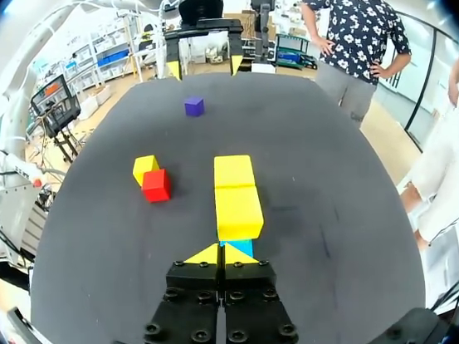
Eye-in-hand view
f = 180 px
If the yellow cube at (237, 206) were shoved sideways into the red cube at (157, 185), which side of the yellow cube at (237, 206) would take the hit, right or left, as the camera sees it?
left
Would the purple cube at (193, 104) need a longer hook than the red cube at (157, 185) to pull it in to the camera?
yes
In a nearest-first ordering of the red cube at (157, 185) and the yellow cube at (237, 206) by distance from the camera, would placing the yellow cube at (237, 206) first be correct or wrong?
correct
Which direction, right or left as seen by the camera, moves the red cube at (157, 185) horizontally farther from the yellow cube at (237, 206)?
left
